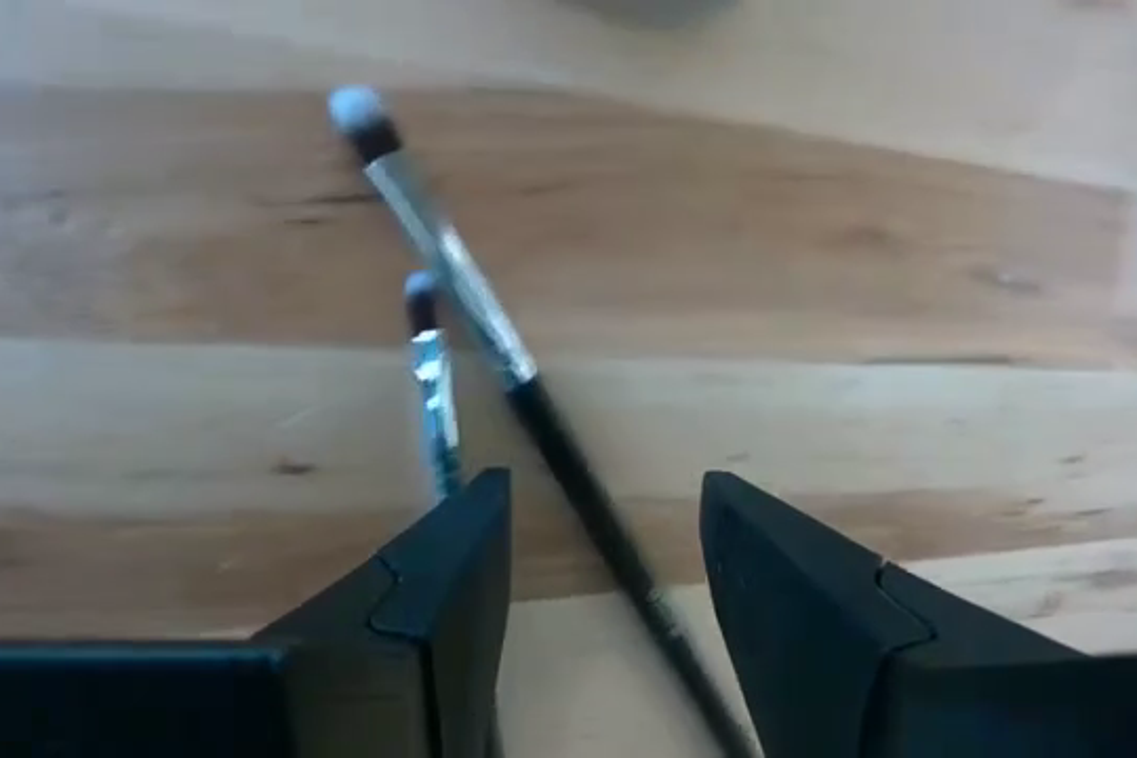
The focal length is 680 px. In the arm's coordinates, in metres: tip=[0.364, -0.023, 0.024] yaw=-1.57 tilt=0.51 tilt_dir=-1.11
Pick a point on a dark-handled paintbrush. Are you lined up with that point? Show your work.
Dark-handled paintbrush: at (361, 118)
Where the gripper would land: (568, 485)
Error right in the image ≈ -0.033 m
Error up in the image ≈ 0.060 m
Image right, in the arm's axes = (cos(yaw), sin(yaw)) = (cos(-1.57), sin(-1.57)) = (0.001, -1.000)
Image up, in the arm's axes = (-sin(yaw), cos(yaw)) = (1.000, 0.001)
Move = error right × image right + error up × image up = -0.033 × (0.001, -1.000) + 0.060 × (1.000, 0.001) = (0.060, 0.033) m
New position = tip + move = (0.364, -0.023) + (0.060, 0.033) = (0.424, 0.010) m
Distance to move = √(0.060² + 0.033²) = 0.068 m
Lined up (within 0.02 m)? 0.068 ≥ 0.02, so no
